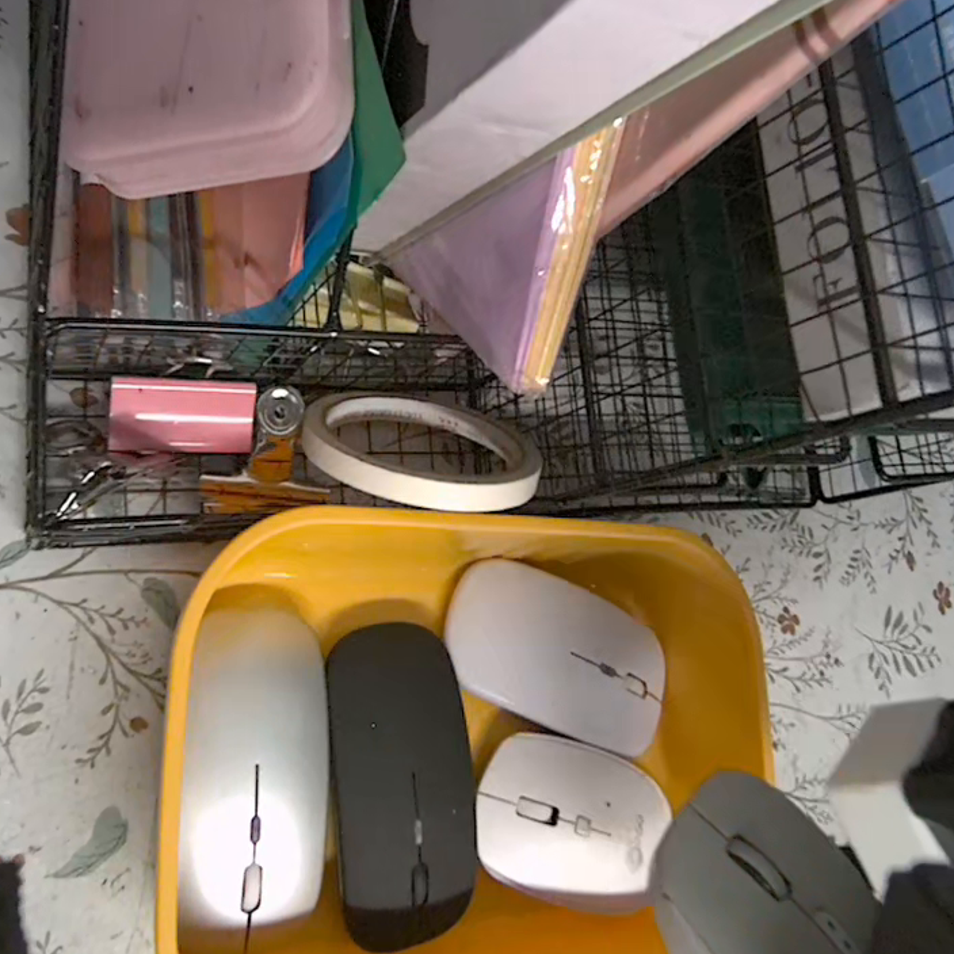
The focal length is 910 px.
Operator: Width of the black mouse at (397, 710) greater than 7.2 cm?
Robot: no
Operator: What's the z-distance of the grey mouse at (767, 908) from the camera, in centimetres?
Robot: I'd say 25.2 cm.
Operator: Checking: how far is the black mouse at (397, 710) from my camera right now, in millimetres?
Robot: Estimated at 346 mm.
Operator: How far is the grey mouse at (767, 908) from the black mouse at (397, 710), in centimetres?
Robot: Just about 14.3 cm.
